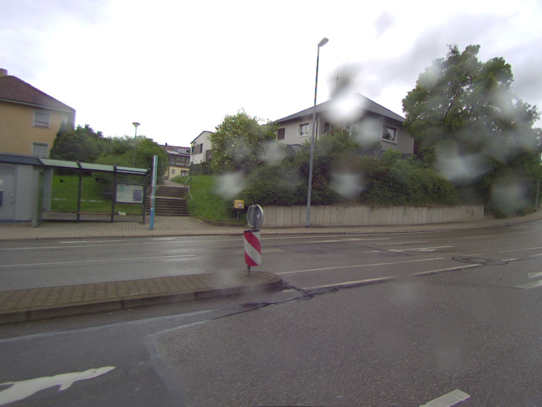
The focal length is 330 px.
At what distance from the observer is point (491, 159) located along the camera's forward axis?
26.1 m

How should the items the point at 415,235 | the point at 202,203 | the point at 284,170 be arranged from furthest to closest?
1. the point at 202,203
2. the point at 284,170
3. the point at 415,235

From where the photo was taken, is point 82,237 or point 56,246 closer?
point 56,246

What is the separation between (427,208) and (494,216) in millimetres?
8842

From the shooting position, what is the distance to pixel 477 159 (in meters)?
25.8

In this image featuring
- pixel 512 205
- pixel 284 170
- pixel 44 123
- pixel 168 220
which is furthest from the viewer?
pixel 44 123

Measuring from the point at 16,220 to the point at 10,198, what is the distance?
142cm

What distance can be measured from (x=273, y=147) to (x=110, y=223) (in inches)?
427

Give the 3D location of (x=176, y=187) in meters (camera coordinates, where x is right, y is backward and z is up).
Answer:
(-7.46, -27.12, 1.24)

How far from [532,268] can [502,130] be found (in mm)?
22344

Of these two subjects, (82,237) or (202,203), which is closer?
(82,237)

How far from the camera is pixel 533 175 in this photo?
1456 inches

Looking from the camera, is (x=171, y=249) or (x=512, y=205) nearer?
(x=171, y=249)

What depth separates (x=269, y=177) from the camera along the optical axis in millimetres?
19193

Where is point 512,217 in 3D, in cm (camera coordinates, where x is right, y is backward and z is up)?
(2098, -2767, -115)

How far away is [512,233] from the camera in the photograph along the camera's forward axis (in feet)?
53.7

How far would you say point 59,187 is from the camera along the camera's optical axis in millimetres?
23165

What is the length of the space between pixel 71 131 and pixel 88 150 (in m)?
1.92

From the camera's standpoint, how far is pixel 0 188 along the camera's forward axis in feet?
53.6

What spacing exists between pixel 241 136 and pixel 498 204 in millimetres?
25346

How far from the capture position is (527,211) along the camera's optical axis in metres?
32.9

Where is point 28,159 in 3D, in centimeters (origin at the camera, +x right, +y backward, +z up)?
(-1143, -1665, 199)

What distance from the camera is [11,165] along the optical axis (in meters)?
16.5
